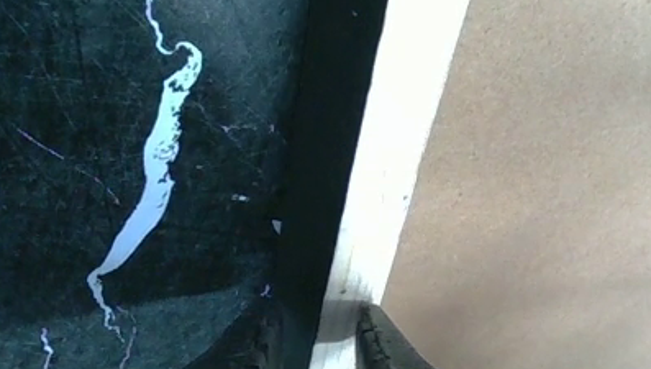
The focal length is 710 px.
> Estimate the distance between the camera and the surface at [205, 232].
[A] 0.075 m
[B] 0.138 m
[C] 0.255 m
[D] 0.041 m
[B] 0.138 m
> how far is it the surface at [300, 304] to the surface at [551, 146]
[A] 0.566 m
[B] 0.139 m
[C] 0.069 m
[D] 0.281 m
[C] 0.069 m
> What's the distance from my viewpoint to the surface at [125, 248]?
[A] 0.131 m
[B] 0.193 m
[A] 0.131 m
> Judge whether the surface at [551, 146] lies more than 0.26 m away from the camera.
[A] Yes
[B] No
[B] No
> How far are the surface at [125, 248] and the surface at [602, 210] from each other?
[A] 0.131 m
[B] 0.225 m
[A] 0.131 m
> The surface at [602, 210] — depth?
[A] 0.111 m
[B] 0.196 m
[B] 0.196 m
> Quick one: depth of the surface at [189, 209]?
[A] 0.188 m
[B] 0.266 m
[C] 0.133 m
[C] 0.133 m
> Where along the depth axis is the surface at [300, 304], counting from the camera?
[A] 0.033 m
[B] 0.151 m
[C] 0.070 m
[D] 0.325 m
[B] 0.151 m
